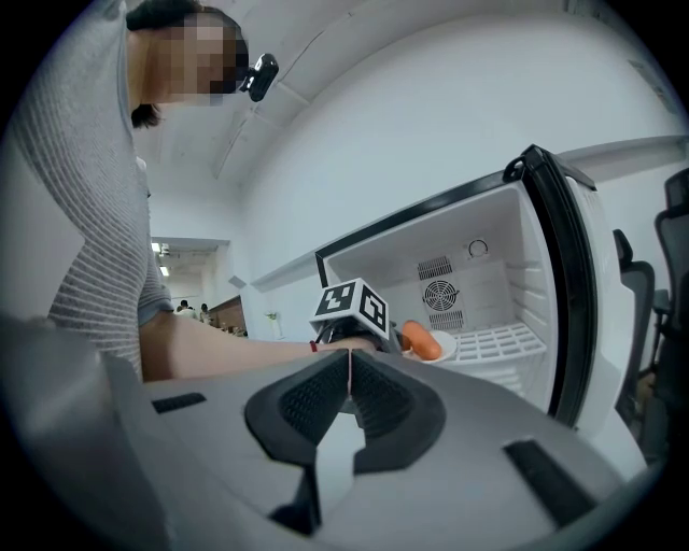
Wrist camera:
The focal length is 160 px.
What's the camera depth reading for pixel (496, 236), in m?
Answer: 0.30 meters from the camera.
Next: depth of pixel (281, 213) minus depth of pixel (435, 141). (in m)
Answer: My estimate is 0.82 meters.
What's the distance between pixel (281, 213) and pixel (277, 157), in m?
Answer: 0.78 meters
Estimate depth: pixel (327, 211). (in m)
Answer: I'd estimate 1.12 meters.
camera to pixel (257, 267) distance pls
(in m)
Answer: Around 1.85 meters.
